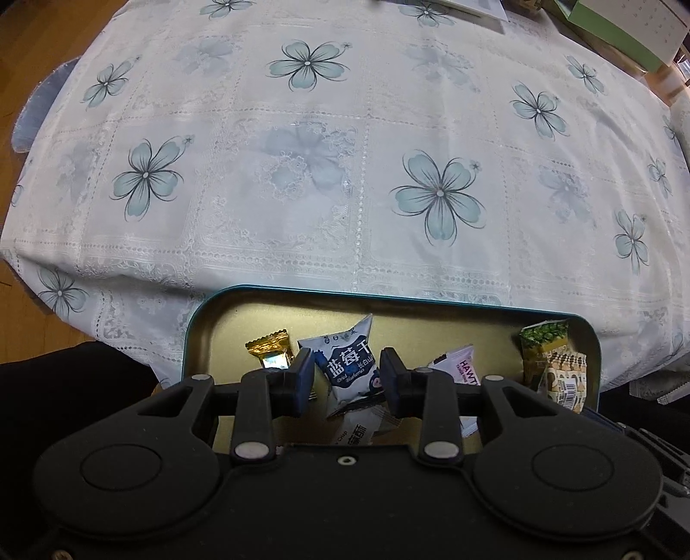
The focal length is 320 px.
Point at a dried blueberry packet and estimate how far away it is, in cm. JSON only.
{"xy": [343, 356], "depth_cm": 19.0}
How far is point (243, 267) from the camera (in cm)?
22.5
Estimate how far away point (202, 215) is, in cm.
22.9
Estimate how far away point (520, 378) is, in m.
0.22
